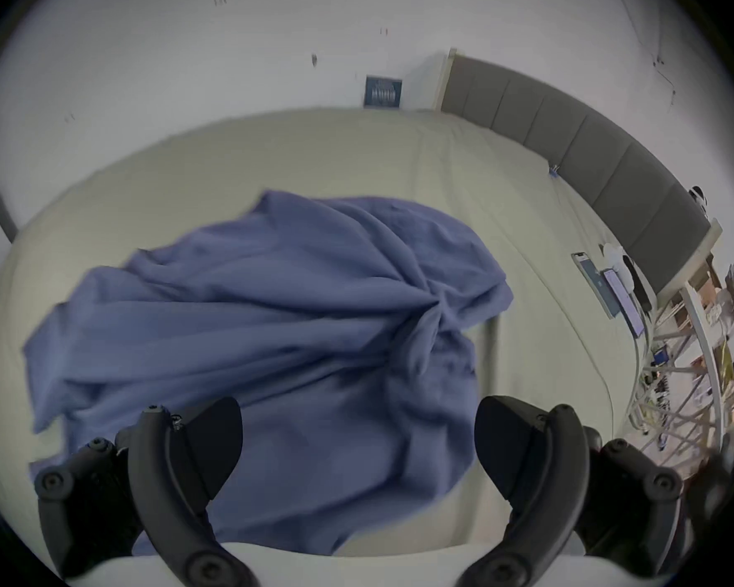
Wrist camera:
> Give the depth of the spot at pixel (x=495, y=203) relative to the camera.
(A) 387 millimetres
(B) 63 millimetres
(C) 212 millimetres
(D) 116 millimetres
A
> please estimate depth for the spot at pixel (x=418, y=123)
(A) 936 millimetres
(B) 287 millimetres
(C) 425 millimetres
(D) 631 millimetres
D
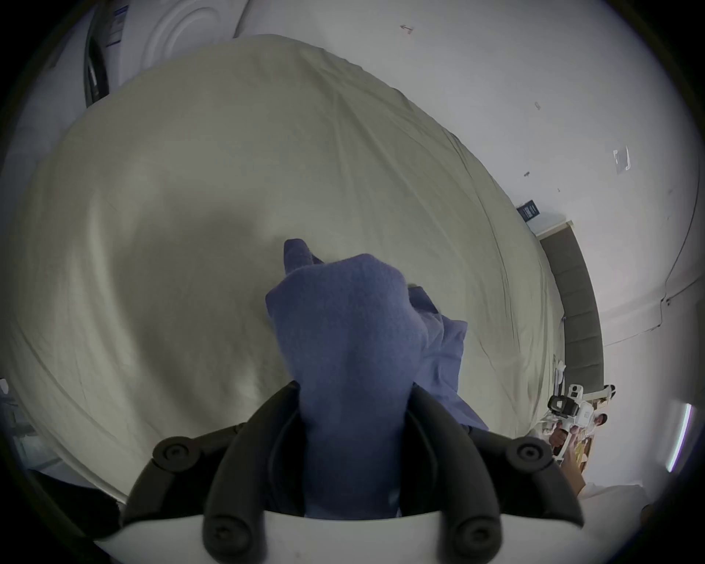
> Give the depth of the spot at pixel (x=416, y=259) relative to the camera.
(A) 41 millimetres
(B) 250 millimetres
(C) 74 millimetres
(D) 136 millimetres
B
> please estimate depth for the spot at pixel (x=429, y=296)
(A) 244 millimetres
(B) 137 millimetres
A
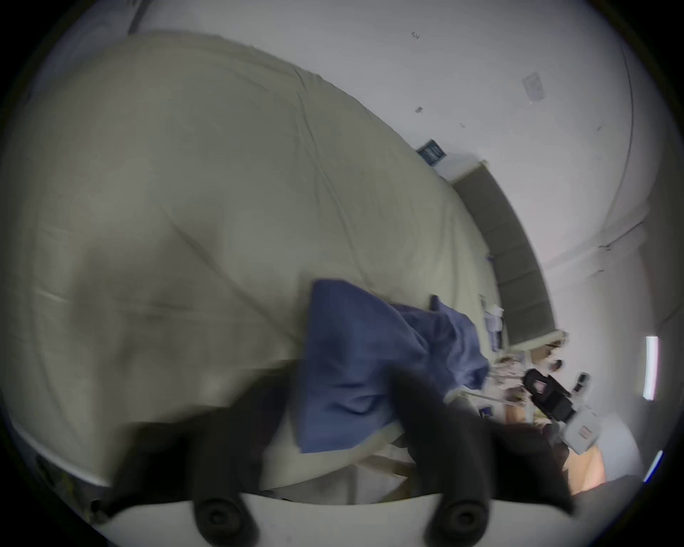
> Give the depth of the spot at pixel (x=412, y=225) relative to the camera.
(A) 778 millimetres
(B) 276 millimetres
(C) 1307 millimetres
(D) 463 millimetres
D
> please estimate depth for the spot at pixel (x=298, y=203)
(A) 226 millimetres
(B) 496 millimetres
A
